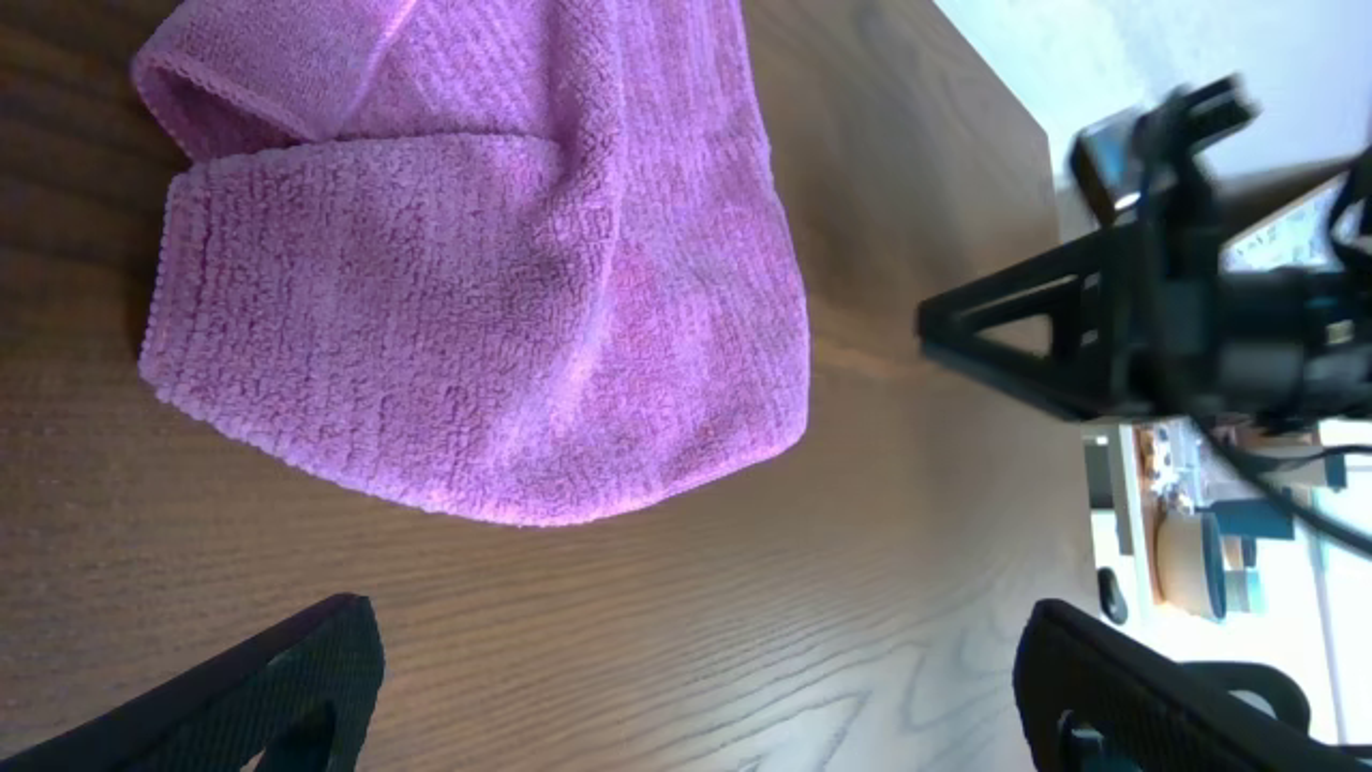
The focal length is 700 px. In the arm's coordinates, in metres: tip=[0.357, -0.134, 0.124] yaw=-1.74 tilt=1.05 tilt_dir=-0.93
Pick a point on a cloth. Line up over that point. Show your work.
Cloth: pixel (479, 301)
Going straight down, the gripper lands at: (288, 585)
Offset right in the picture ≈ 0.036 m
Offset up in the picture ≈ 0.083 m
Picture right, in the arm's axes = (cos(yaw), sin(yaw)) = (cos(-1.74), sin(-1.74)) = (-0.168, -0.986)
Picture up, in the arm's axes = (-sin(yaw), cos(yaw)) = (0.986, -0.168)
Move = offset right * picture right + offset up * picture up = 0.036 * (-0.168, -0.986) + 0.083 * (0.986, -0.168) = (0.076, -0.049) m
Goal = tip + move = (0.357, -0.134) + (0.076, -0.049) = (0.433, -0.183) m
Distance to move = sqrt(0.076^2 + (-0.049)^2) = 0.090 m
Lined up already (within 0.02 m)? 0.090 >= 0.02, so no
